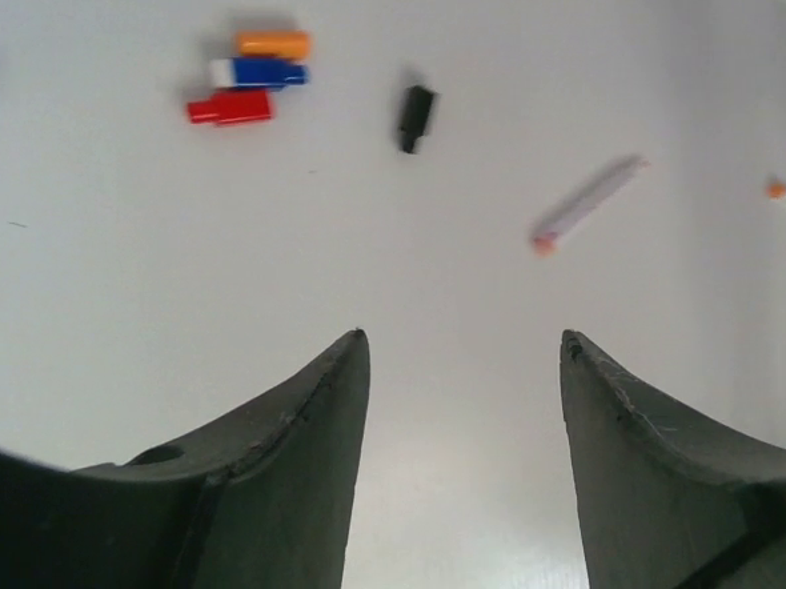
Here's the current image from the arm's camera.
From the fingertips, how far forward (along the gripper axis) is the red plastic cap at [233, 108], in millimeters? 127
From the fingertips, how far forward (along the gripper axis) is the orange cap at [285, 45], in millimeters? 158
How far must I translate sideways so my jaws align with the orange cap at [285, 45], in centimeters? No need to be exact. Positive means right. -8
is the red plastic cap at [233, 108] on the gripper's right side no
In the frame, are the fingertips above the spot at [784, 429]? yes
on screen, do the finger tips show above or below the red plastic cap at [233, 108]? below
